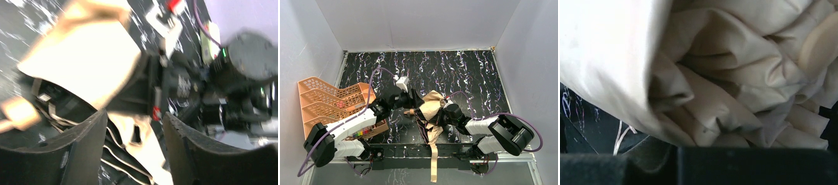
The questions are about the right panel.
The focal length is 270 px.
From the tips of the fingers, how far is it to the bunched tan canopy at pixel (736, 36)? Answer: around 8.4cm
